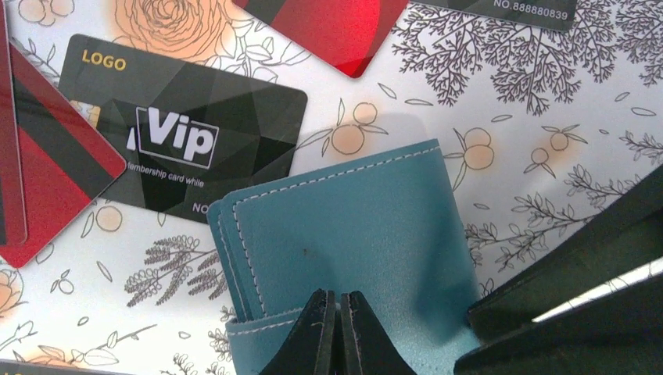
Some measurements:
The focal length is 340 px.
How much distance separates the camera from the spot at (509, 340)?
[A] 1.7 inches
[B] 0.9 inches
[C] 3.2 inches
[C]
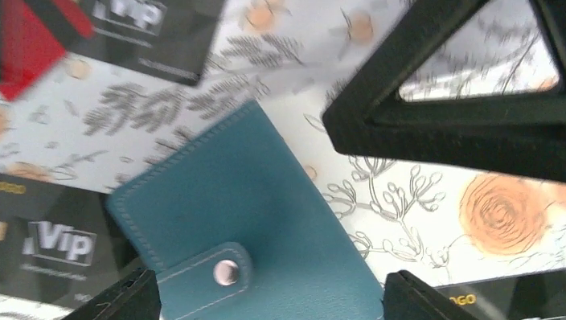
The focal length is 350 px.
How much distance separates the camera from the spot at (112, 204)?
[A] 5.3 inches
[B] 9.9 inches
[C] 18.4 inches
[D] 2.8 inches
[A]
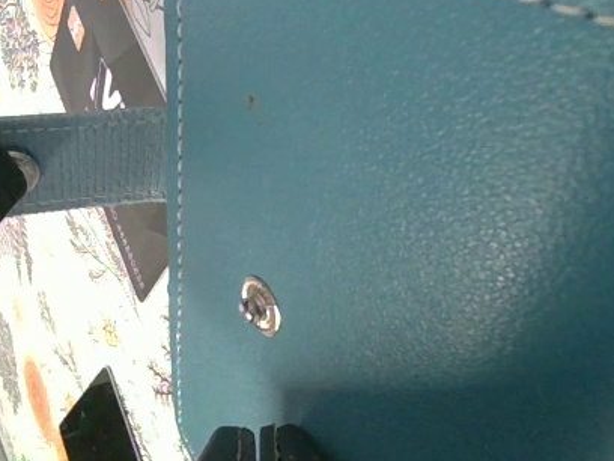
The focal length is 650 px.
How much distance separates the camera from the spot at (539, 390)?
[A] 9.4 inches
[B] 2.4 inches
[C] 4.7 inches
[B]
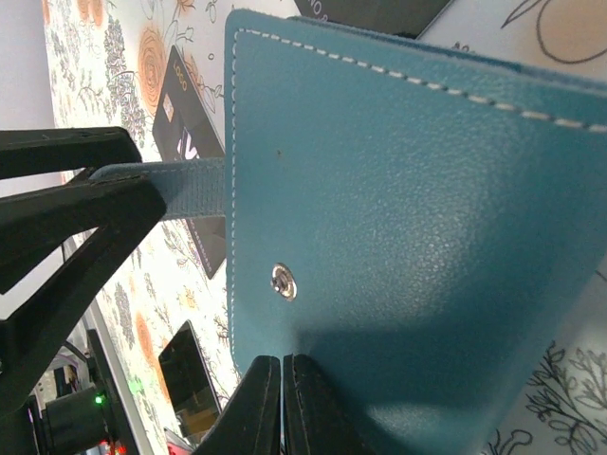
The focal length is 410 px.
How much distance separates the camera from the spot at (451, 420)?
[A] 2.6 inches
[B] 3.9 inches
[A]
